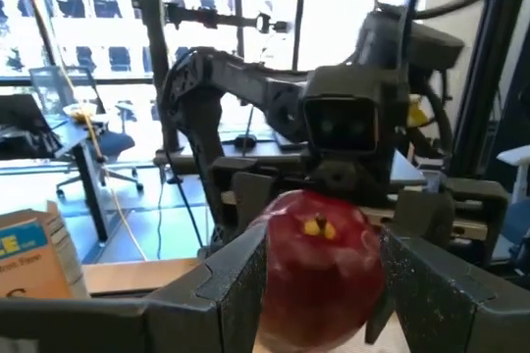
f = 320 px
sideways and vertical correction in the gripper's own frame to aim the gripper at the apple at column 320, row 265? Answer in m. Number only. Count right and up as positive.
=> 0.001, -0.024
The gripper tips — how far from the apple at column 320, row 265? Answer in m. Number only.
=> 0.030
